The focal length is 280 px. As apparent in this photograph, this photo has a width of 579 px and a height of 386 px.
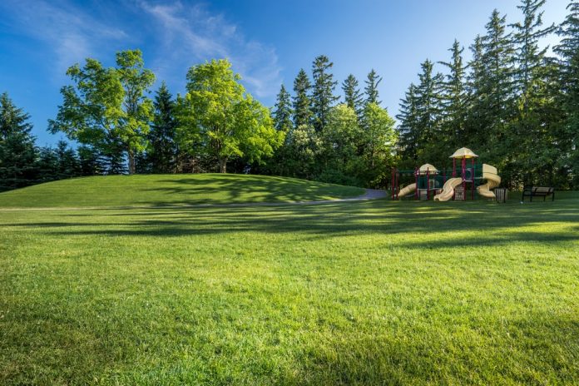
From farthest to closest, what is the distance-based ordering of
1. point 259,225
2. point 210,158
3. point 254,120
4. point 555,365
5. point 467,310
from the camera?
point 210,158, point 254,120, point 259,225, point 467,310, point 555,365

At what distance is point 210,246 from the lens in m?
5.41

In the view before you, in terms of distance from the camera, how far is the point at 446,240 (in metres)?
5.45

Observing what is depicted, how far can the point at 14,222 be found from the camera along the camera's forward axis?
31.7ft

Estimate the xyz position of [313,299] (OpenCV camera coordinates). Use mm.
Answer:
(241, 1077, 2869)

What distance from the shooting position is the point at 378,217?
958 cm

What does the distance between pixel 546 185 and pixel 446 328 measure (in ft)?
101

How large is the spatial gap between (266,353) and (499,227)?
7119 millimetres

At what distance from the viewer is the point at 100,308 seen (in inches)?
108

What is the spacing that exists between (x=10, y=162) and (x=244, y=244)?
159ft

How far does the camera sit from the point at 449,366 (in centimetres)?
181

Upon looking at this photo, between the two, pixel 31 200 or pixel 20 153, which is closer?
pixel 31 200

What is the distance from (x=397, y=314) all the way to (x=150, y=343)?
6.73ft

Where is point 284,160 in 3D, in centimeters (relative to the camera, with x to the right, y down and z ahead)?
(-72, -520, 4472)

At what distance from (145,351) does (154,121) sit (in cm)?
4191

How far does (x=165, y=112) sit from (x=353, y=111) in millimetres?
30367

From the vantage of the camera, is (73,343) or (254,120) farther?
(254,120)

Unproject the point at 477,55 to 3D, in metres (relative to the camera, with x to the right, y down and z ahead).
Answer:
(21.84, -15.96, 32.75)

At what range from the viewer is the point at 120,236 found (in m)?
6.54

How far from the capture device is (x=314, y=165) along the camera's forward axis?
43250 millimetres

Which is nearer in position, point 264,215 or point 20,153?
point 264,215

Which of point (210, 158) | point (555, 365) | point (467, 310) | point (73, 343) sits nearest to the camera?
point (555, 365)

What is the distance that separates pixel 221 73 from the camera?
35938 mm
